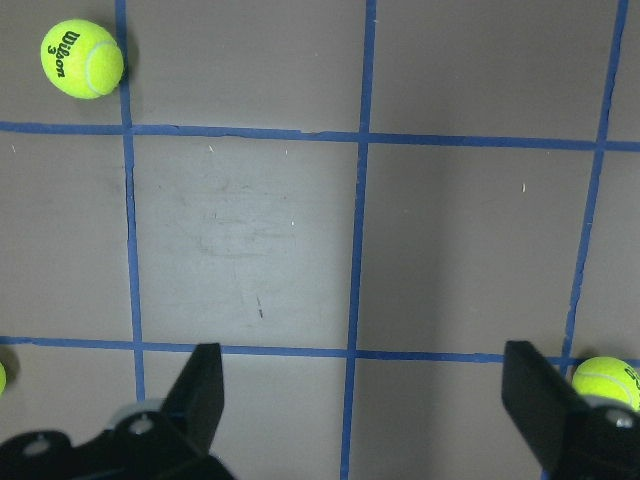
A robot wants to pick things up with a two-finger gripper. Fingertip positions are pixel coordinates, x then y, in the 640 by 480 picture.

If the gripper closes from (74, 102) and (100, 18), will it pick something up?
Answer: Yes

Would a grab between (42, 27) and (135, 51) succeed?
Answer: Yes

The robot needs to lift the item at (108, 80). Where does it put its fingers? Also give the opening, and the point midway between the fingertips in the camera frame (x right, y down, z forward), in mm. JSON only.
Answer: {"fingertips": [[78, 109], [95, 11]], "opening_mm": 89, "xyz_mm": [-223, -164, 431]}

